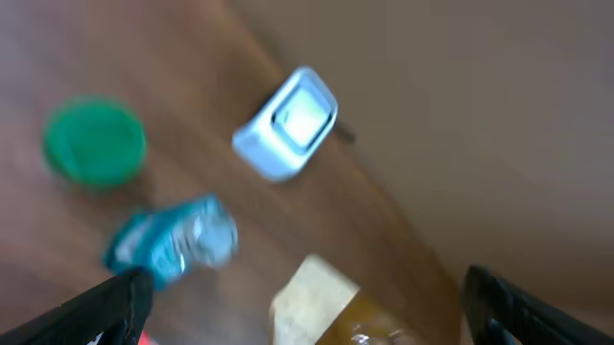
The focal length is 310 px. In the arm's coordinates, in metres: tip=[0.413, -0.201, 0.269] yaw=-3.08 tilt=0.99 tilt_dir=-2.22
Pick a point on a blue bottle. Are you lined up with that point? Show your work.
Blue bottle: at (174, 241)
Where the gripper would land if it went straight down: (92, 256)
Gap right in the image: about 0.016 m
Gap up in the image: about 0.014 m
Image right, in the arm's axes = (cos(yaw), sin(yaw)) = (cos(-3.08), sin(-3.08)) = (-0.998, -0.062)
Image up, in the arm's axes = (-sin(yaw), cos(yaw)) = (0.062, -0.998)
Move = gap right * image right + gap up * image up = 0.016 * (-0.998, -0.062) + 0.014 * (0.062, -0.998) = (-0.015, -0.015) m
Target = tip + move = (0.413, -0.201) + (-0.015, -0.015) = (0.398, -0.216) m
Distance to move = sqrt((-0.015)^2 + (-0.015)^2) = 0.021 m
Lined up (within 0.02 m)? 0.021 >= 0.02, so no
